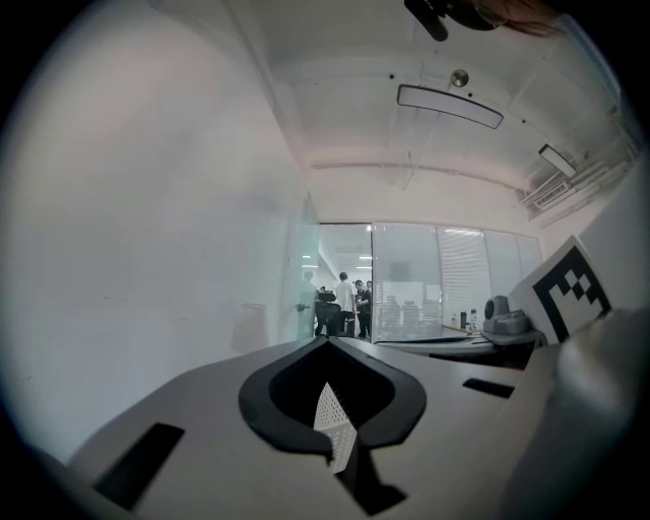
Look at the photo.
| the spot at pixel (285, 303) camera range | 1.4 m |
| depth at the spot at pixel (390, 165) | 2.4 m |
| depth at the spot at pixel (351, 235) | 2.5 m |
